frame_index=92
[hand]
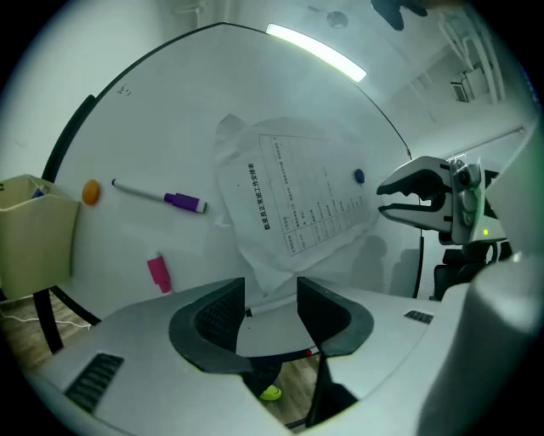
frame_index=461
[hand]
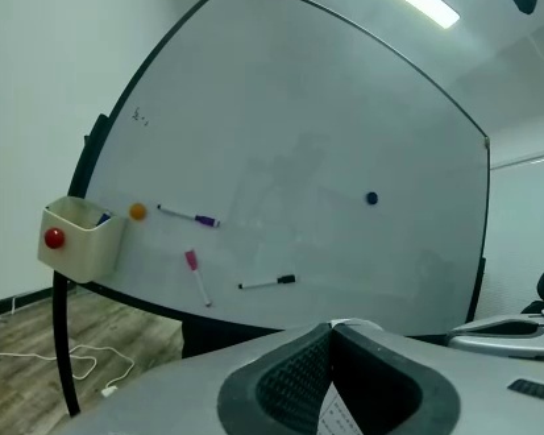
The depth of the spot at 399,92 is 0.474m.
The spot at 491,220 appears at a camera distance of 1.043m.
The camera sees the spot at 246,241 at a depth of 0.396m.
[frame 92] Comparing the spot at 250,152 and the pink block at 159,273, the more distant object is the spot at 250,152.
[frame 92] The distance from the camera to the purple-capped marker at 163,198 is 0.110m.
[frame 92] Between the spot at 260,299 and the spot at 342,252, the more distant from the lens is the spot at 342,252.
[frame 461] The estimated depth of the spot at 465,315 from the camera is 0.476m.
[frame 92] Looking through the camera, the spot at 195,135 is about 0.129m away.
